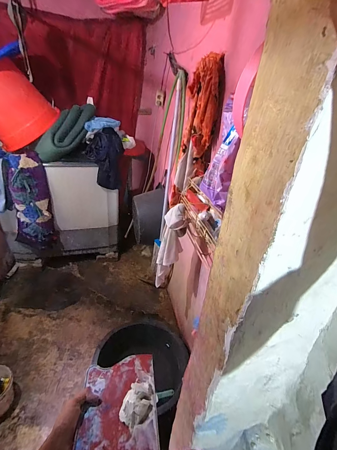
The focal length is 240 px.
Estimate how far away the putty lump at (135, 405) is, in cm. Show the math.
Endpoints: (150, 383), (124, 424)
True span: about 9.4 cm
Span in the image = sqrt((150 - 124)^2 + (424 - 383)^2) = 49 px
Distance from the camera = focal length * true span / span in the image = 240 * 9.4 / 49 = 46.0 cm
